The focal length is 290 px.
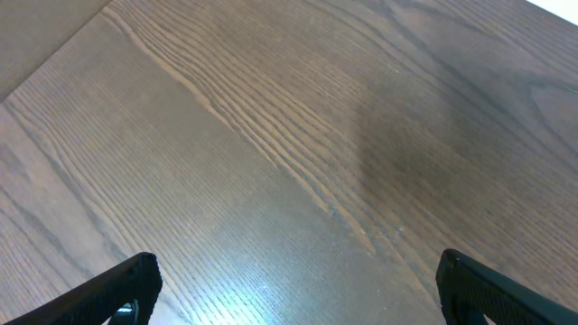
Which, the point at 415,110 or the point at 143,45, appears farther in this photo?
the point at 143,45

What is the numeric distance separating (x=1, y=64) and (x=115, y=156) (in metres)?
0.26

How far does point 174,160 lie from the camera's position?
1.169ft

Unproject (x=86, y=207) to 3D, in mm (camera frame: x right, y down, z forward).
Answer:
(-251, 54, 356)

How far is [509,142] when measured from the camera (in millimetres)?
309

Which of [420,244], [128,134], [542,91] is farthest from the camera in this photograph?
[128,134]

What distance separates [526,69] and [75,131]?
1.837 ft

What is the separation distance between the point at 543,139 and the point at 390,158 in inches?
6.23

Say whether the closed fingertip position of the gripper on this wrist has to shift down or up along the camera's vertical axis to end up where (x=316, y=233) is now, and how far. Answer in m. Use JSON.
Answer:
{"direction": "down", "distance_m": 0.041}

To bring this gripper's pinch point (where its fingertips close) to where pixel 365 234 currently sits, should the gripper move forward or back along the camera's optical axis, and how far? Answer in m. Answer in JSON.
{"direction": "forward", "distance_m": 0.210}

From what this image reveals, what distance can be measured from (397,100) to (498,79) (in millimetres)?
113

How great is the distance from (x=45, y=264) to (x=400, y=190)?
1.374ft

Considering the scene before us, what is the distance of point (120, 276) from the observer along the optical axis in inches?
3.22

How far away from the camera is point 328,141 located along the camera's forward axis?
33.6cm

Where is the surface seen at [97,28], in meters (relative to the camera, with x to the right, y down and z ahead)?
(-0.287, -0.200, 0.429)

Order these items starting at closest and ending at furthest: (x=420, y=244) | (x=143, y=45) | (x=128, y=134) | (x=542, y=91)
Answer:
1. (x=420, y=244)
2. (x=542, y=91)
3. (x=128, y=134)
4. (x=143, y=45)

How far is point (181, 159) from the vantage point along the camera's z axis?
355 millimetres

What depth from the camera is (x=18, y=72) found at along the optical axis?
16.80 inches

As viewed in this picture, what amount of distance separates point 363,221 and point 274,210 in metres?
0.10

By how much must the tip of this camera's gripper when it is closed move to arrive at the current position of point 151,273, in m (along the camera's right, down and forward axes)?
(-0.046, 0.004, 0.003)

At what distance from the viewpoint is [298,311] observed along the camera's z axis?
0.29 meters

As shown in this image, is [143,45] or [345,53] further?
[143,45]

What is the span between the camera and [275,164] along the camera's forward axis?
33.8 centimetres

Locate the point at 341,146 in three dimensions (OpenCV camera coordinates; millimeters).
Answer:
(57, -19, 333)

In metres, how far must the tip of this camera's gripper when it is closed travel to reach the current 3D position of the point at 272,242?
0.23

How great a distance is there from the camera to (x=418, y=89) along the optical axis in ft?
1.11

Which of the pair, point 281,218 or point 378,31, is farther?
point 378,31
